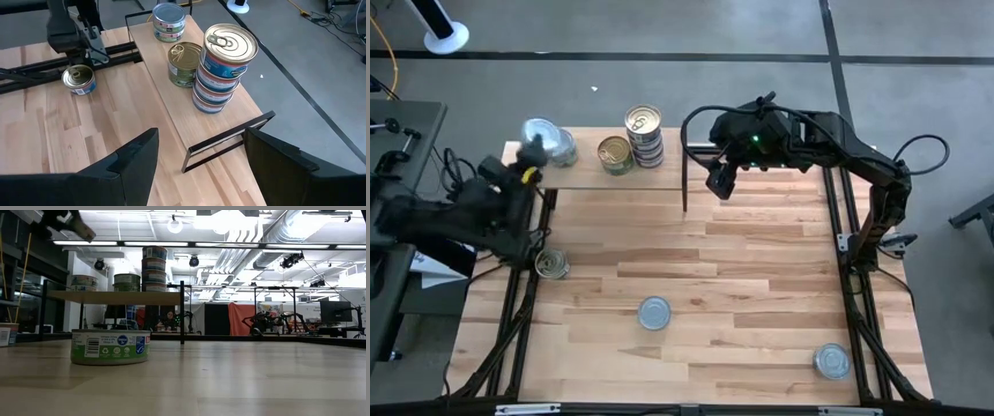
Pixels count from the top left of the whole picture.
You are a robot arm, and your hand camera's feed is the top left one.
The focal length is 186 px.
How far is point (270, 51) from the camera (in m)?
2.113
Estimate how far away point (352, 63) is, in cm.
216.1
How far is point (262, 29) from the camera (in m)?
2.313
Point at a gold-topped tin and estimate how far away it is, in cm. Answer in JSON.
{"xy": [184, 63], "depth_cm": 39.5}
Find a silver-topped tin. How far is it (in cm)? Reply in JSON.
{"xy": [169, 20], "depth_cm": 46.2}
